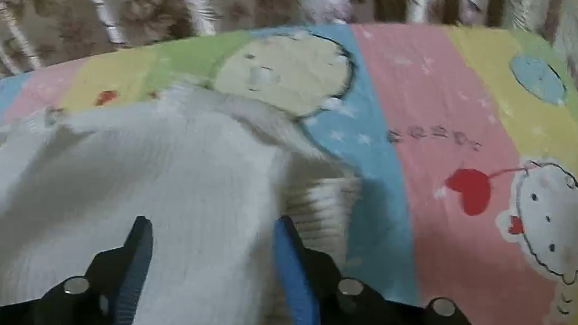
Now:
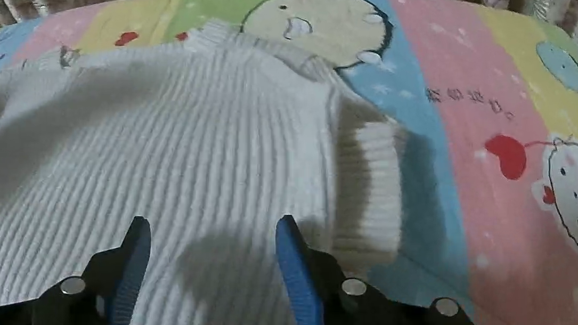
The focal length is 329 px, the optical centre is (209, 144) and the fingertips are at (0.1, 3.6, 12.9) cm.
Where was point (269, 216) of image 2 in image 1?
[230, 273]
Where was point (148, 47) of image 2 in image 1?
[125, 106]
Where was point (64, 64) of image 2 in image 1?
[50, 125]
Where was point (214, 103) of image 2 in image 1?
[181, 167]
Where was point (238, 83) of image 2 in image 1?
[201, 148]
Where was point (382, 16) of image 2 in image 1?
[346, 55]
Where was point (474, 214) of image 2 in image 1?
[430, 256]
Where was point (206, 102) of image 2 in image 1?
[173, 166]
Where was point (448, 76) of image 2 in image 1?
[410, 113]
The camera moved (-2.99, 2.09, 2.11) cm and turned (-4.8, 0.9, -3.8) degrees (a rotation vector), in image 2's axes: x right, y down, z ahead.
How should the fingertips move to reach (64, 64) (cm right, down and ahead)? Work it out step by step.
In image 1: (50, 125)
Lens distortion: too large to triangulate
Estimated depth ~ 30.6 cm
Right of the camera ~ -14.8 cm
Down from the camera ~ -8.1 cm
From the fingertips = (right, down, depth) - fingertips = (-14.8, -8.1, 30.6) - (0.1, 3.6, 12.9) = (-14.9, -11.7, 17.7) cm
Is that point where the fingertips would close? no
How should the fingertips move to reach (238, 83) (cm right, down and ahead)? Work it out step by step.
In image 1: (201, 148)
Lens distortion: small
Corrected for the turn = (201, 148) rotated by (4.8, -0.9, 3.8) degrees = (196, 120)
Disparity in x = 196 - 238 = -42 px
Pixels from centre = 196 - 209 = -13 px
Depth = (focal length * move right - pixels from centre * move ahead) / disparity = (329 * (-2.99) - (-13) * 2.11) / (-42) = (-983.71 - (-27.43)) / (-42) = -956.28 / (-42) = 22.8 cm
Right of the camera = (x - centre x) * depth / focal length = (238 - 209) * 22.8 / 329 = 2.0 cm
Down from the camera = (y - centre y) * depth / focal length = (83 - 144) * 22.8 / 329 = -4.2 cm
From the fingertips = (right, down, depth) - fingertips = (2.0, -4.2, 22.8) - (0.1, 3.6, 12.9) = (1.9, -7.8, 9.9) cm
Is that point where the fingertips would close? no
